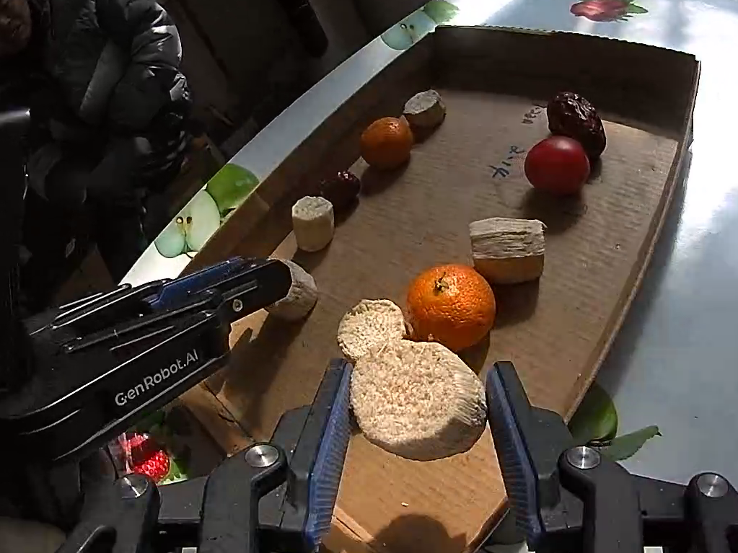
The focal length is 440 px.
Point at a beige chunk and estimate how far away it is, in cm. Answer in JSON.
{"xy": [417, 401], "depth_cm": 10.9}
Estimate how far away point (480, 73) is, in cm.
31.0
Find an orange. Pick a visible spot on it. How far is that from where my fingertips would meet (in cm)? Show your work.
Where the fingertips would meet: pixel (420, 378), depth: about 12.9 cm
Orange: pixel (449, 310), depth: about 16.5 cm
Forward = object depth - fingertip depth = 16.5 - 12.9 = 3.6 cm
Right of the fingertips: about 1.1 cm
Down from the fingertips: about -1.6 cm
Distance = sqrt(forward^2 + right^2 + down^2) = sqrt(3.6^2 + 1.1^2 + (-1.6)^2) = 4.1 cm
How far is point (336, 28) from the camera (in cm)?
173.8
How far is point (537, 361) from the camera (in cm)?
17.0
